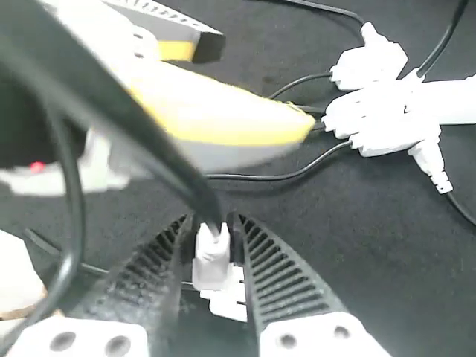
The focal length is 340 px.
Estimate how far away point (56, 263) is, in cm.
22.2
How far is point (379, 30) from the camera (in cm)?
31.0
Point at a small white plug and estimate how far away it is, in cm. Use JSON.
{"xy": [212, 271], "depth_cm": 12.2}
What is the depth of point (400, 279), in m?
0.216
